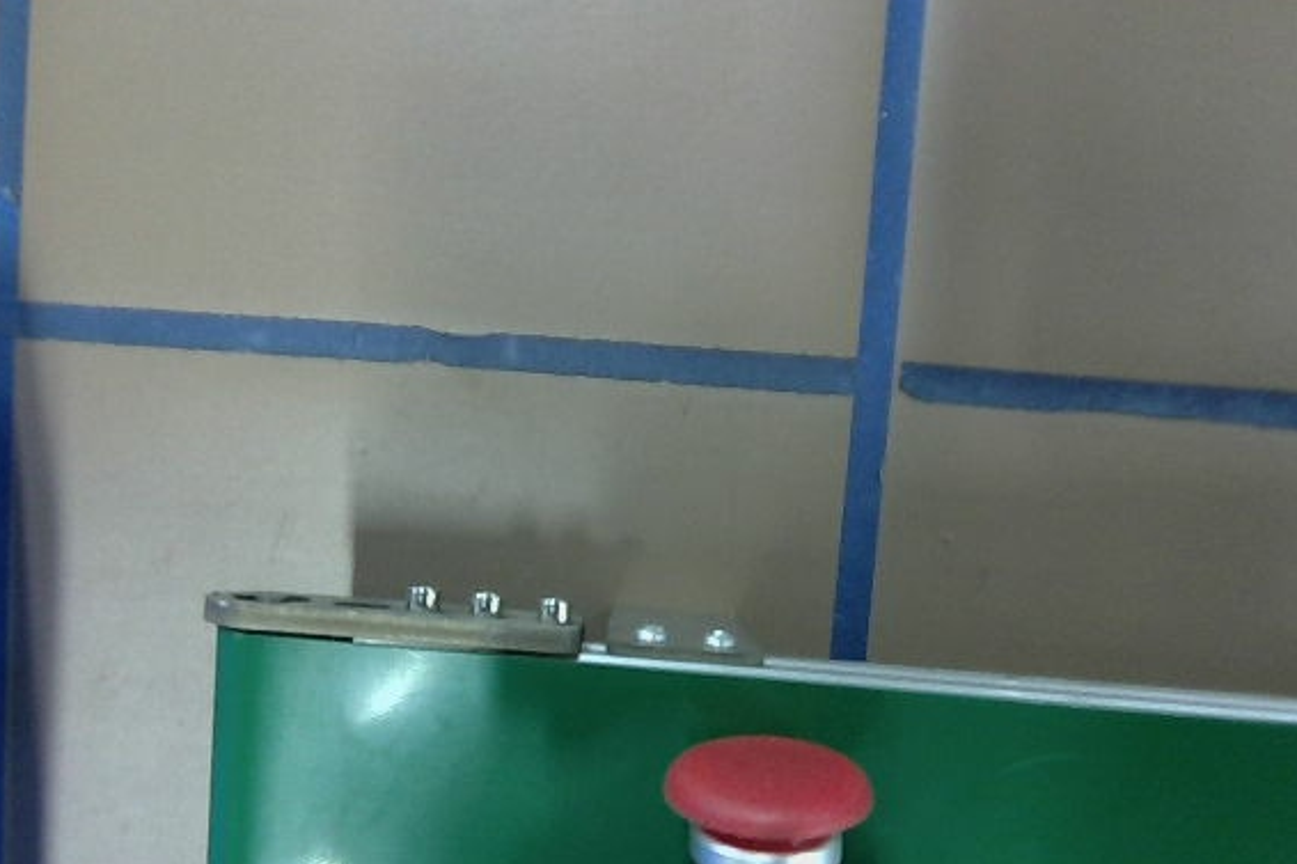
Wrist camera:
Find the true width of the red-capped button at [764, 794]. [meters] Around 0.024 meters.
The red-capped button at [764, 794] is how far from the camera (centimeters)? Around 22.2 centimeters.
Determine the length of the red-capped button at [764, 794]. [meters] Around 0.044 meters.
